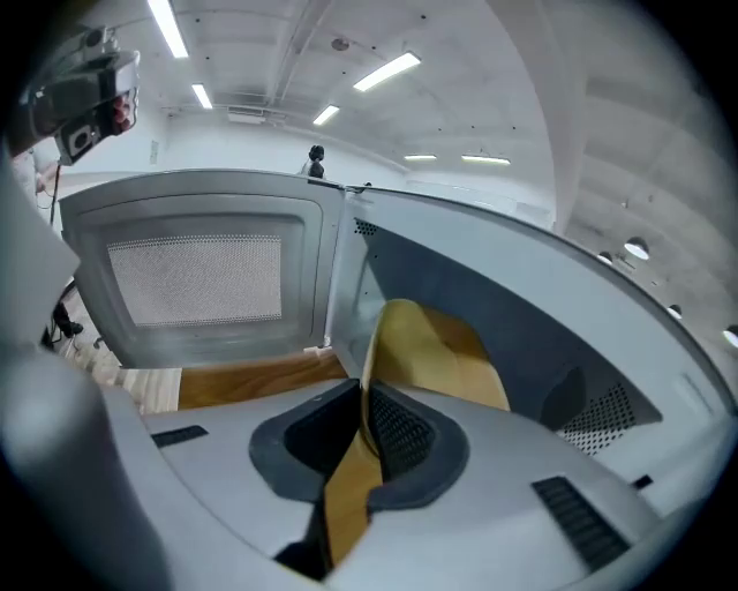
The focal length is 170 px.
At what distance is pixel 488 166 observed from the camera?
129.67 inches

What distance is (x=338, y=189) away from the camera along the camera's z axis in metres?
0.177

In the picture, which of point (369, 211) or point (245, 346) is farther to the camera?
point (245, 346)

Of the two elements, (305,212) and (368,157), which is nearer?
(305,212)

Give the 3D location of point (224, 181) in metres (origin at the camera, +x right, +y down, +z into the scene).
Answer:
(-0.139, -0.108, 0.120)

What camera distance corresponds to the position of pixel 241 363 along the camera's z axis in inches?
8.94

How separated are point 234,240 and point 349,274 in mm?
151

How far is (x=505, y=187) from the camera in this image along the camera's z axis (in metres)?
3.260

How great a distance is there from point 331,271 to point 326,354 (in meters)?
0.156

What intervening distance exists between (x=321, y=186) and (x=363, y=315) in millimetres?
208

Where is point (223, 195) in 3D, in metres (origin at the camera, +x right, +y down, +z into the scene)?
(-0.143, -0.096, 0.127)

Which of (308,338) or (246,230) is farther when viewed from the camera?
(308,338)

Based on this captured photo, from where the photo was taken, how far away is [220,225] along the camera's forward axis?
142 mm

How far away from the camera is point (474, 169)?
353.7 centimetres

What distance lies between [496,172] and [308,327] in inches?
210.92

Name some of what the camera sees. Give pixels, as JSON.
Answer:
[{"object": "container", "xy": [444, 358]}]

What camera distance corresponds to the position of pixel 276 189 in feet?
0.487

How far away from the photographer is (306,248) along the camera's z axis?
20.1 cm
